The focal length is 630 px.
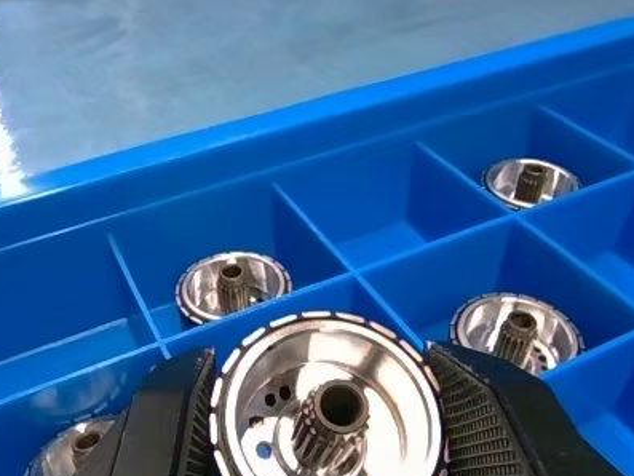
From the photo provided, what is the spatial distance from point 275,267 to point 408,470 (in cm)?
10.3

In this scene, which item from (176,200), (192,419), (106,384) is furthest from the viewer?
(176,200)

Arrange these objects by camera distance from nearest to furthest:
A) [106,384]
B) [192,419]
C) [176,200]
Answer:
1. [192,419]
2. [106,384]
3. [176,200]

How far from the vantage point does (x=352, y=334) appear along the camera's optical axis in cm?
9.6

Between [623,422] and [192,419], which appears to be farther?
[623,422]

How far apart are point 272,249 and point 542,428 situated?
138mm

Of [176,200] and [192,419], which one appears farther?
[176,200]

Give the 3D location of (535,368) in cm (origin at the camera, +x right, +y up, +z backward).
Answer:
(5.9, -3.5, -17.5)

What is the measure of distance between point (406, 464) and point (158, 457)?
3.6 cm

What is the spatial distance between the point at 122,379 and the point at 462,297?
10.7cm

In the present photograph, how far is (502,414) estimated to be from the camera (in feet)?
0.25

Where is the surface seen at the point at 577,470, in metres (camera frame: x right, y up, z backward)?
(0.028, -0.025, -0.068)

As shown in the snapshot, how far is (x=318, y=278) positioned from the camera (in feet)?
0.61

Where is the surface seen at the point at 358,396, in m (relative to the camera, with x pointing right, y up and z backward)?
(0.006, -0.022, -0.086)

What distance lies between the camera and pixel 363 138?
8.11 inches

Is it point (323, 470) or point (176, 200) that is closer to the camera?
point (323, 470)

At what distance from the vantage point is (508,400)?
0.260 feet

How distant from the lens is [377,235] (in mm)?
227

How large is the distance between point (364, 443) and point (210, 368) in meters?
0.03

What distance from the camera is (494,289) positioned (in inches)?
8.13

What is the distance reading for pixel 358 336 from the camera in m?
0.10

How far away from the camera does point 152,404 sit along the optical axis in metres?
0.08

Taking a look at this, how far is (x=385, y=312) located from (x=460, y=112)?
8.9cm
